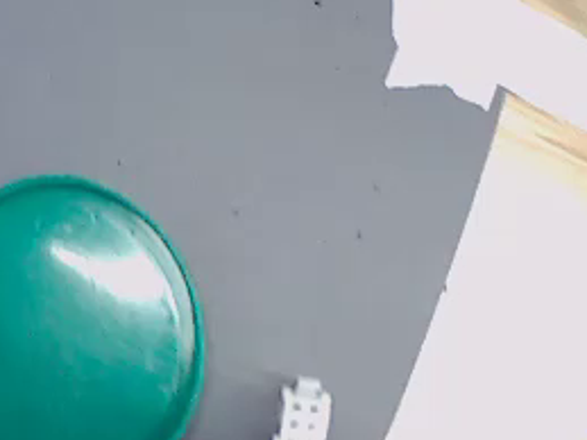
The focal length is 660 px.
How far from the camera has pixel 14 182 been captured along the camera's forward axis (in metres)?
0.162

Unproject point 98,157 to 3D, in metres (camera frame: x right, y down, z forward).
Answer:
(-0.054, -0.017, 0.171)

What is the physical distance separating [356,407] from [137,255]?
68 mm

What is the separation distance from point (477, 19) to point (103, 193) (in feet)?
0.394

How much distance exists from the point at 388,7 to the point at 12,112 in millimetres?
117

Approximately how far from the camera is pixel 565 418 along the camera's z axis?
0.524 ft

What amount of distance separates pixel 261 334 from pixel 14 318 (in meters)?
0.069

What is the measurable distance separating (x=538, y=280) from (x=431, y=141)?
0.049 meters

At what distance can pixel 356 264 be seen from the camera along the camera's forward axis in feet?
0.547

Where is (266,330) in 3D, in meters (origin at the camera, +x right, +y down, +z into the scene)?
(-0.007, 0.028, 0.163)

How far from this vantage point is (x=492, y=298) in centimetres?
16.6

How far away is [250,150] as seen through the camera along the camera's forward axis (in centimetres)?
17.2

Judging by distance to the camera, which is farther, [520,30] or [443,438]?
[520,30]

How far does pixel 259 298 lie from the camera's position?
0.165m

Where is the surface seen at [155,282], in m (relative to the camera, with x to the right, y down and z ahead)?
(-0.035, 0.016, 0.161)

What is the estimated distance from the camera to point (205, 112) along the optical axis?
0.174m

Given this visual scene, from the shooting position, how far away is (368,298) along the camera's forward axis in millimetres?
165

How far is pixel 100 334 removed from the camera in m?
0.159

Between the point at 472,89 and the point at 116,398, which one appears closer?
the point at 116,398

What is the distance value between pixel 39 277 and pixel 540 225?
0.139 m
